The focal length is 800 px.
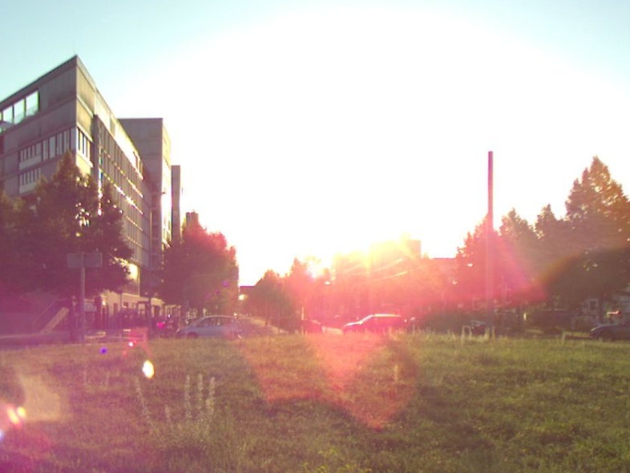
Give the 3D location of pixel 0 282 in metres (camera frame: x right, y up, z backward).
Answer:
(-19.07, -2.63, -46.05)

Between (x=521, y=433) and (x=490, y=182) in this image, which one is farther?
(x=490, y=182)

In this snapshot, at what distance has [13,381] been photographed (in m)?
12.8

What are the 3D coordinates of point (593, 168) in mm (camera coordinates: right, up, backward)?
(23651, 5518, -74862)

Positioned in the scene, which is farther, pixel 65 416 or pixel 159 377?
pixel 159 377

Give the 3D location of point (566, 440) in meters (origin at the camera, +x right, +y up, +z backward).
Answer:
(2.19, -1.78, -7.44)

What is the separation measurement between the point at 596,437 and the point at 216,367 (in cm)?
891

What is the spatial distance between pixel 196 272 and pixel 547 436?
70.6m

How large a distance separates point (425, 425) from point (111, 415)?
3391 millimetres

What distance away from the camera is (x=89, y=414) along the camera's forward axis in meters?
8.81

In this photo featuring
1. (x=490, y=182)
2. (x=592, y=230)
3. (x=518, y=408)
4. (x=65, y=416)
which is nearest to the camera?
(x=65, y=416)

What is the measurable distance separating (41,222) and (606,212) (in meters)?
50.4

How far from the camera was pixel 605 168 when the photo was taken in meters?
74.3

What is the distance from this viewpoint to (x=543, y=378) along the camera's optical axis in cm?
1295

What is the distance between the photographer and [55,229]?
163ft

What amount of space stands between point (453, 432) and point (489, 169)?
1263 inches

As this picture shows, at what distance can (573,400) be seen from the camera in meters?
10.5

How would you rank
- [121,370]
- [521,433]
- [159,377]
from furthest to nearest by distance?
[121,370] → [159,377] → [521,433]

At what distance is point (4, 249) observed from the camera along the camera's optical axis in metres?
44.5

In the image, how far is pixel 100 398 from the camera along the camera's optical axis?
395 inches

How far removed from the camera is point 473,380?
12.7 m

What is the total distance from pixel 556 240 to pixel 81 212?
41991 millimetres

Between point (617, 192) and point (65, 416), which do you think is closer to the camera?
point (65, 416)
